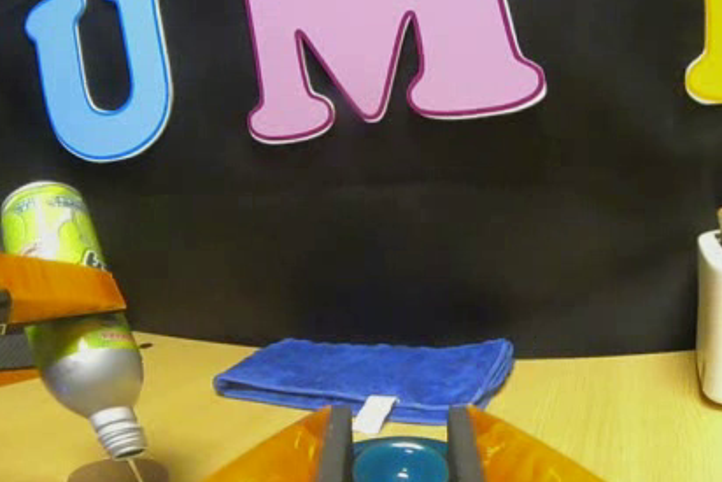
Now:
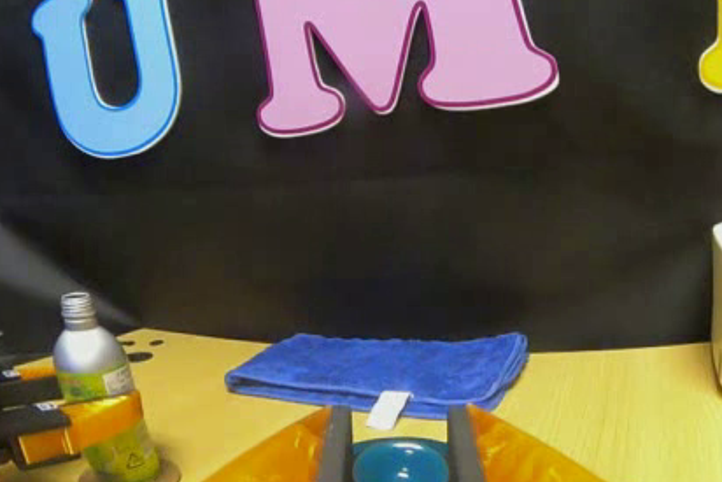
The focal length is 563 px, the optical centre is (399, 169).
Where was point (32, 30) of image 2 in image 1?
[26, 33]
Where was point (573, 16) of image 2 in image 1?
[562, 27]
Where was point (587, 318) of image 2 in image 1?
[573, 325]
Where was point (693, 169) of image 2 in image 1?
[680, 179]
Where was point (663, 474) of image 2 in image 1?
[645, 479]
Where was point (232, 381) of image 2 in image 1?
[220, 384]
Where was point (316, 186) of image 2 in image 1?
[305, 193]
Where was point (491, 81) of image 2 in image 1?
[479, 90]
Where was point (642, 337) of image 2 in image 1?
[627, 344]
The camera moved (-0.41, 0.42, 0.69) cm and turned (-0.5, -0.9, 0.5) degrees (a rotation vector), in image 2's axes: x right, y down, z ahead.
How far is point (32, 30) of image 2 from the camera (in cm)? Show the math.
Match in image 1: (26, 33)
Lens distortion: too large to triangulate
Depth ≈ 88.2 cm
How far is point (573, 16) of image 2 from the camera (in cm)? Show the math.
Match in image 1: (562, 27)
Lens distortion: too large to triangulate
Depth ≈ 57.5 cm
